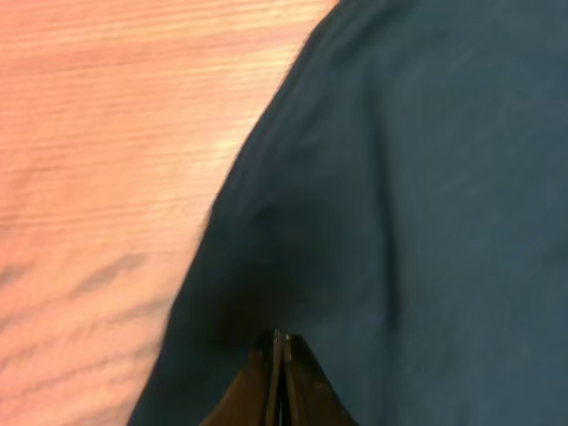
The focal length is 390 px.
viewer distance to pixel (415, 42):
169 millimetres.
the black fabric seen at (472, 213) range from camera:
158 millimetres.
camera depth of pixel (514, 134):
163 millimetres.
measured depth of pixel (12, 179):
160 millimetres.
depth reading for pixel (108, 53):
169 millimetres.
pixel (414, 78) depth (from camera):
167 millimetres.
the black fabric seen at (472, 213) distance from pixel (514, 134):
40 millimetres.
